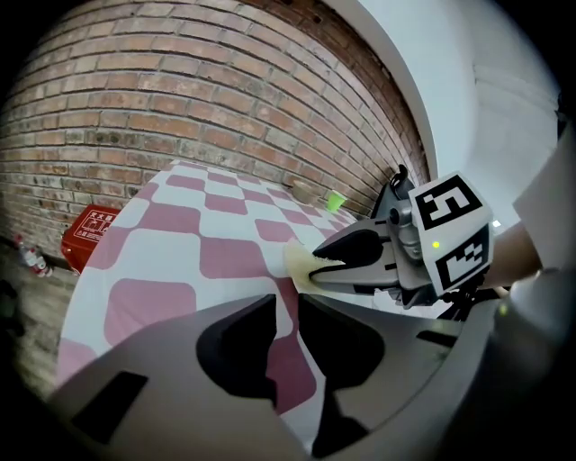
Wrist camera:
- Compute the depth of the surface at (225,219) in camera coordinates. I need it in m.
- 0.224 m
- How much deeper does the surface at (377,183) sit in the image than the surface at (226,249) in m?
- 0.593 m
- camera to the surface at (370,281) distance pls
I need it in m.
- 0.118 m
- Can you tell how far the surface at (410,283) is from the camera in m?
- 0.091 m
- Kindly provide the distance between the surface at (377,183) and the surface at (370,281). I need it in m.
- 0.889 m
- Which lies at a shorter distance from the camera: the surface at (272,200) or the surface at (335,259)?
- the surface at (335,259)
